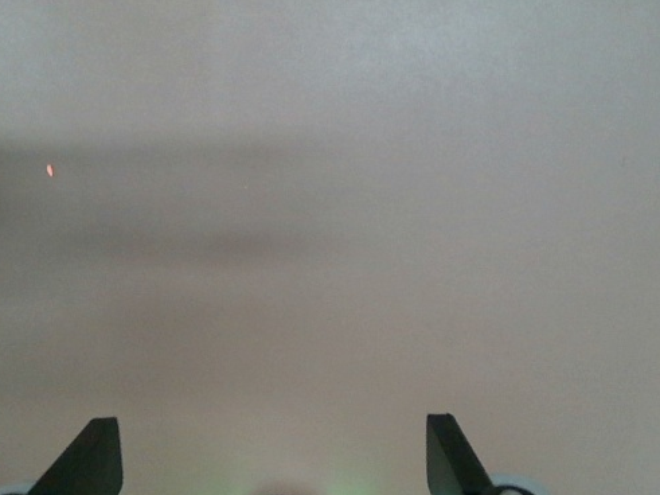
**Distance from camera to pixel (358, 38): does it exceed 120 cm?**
no

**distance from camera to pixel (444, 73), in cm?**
About 56.9 cm from the camera.

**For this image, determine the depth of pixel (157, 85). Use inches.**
Roughly 22.5 in.

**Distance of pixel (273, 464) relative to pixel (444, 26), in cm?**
That's roughly 60.7 cm.

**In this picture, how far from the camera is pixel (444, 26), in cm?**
55.4 cm from the camera.

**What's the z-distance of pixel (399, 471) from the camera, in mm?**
739 mm.

